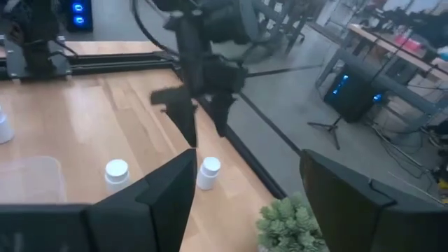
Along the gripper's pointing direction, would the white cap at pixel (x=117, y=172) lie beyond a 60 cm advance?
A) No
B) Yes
A
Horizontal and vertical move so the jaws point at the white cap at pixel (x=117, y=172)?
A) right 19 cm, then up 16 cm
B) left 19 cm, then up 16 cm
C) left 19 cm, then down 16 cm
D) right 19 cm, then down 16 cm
C
